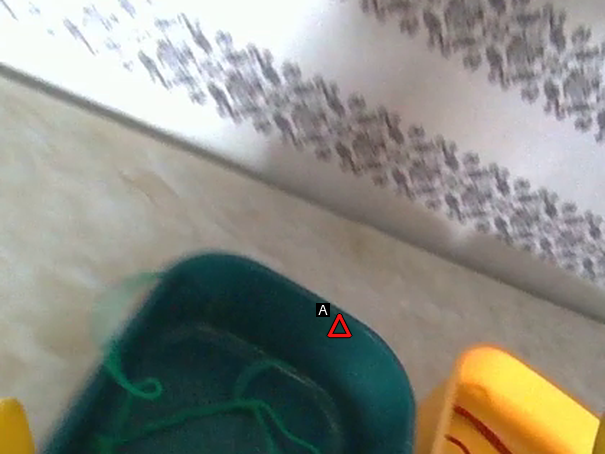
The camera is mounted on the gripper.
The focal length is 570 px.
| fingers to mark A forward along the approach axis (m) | 0.216 |
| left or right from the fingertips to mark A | right |
